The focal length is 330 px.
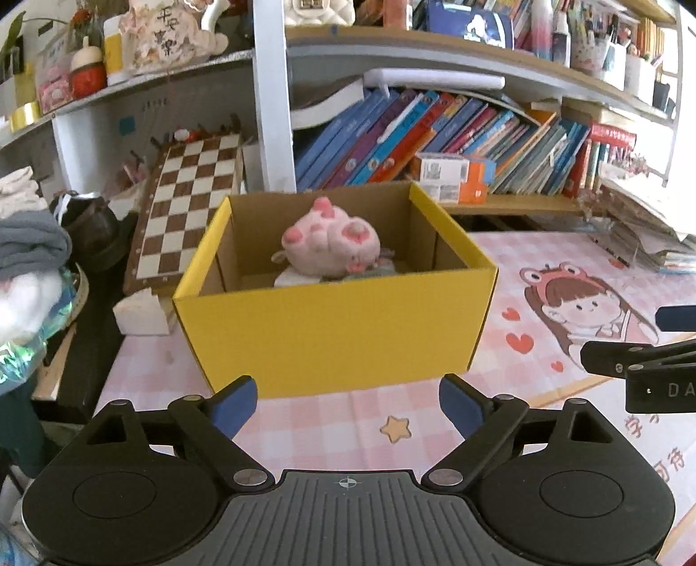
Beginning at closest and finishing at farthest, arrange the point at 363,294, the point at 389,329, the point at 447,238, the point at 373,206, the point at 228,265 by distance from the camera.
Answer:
the point at 363,294 < the point at 389,329 < the point at 447,238 < the point at 228,265 < the point at 373,206

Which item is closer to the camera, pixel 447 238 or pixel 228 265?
pixel 447 238

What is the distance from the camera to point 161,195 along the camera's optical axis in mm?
422

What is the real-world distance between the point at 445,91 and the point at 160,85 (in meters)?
0.606

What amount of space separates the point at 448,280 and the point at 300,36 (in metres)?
0.394

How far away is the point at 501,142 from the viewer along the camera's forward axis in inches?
22.00

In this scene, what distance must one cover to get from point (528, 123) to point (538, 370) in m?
0.505

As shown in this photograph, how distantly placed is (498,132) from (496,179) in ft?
0.314

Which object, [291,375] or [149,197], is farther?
[149,197]

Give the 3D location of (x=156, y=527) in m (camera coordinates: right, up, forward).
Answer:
(-0.033, -0.041, 0.038)

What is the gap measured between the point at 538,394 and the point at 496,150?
0.483 meters

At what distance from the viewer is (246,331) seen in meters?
0.229

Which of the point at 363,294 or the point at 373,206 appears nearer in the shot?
the point at 363,294

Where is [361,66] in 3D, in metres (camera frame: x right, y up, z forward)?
(0.029, 0.462, 0.604)

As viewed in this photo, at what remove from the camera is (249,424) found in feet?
0.839

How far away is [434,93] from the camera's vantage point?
0.495 metres

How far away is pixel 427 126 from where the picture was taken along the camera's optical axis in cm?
52.6

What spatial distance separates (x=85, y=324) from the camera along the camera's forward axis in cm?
31.4

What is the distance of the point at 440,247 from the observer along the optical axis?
334mm

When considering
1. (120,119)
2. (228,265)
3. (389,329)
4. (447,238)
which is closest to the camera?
(389,329)

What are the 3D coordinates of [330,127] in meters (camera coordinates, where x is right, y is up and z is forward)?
(-0.030, 0.260, 0.512)

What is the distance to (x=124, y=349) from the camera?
0.323 metres

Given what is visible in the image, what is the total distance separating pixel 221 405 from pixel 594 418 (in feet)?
0.373
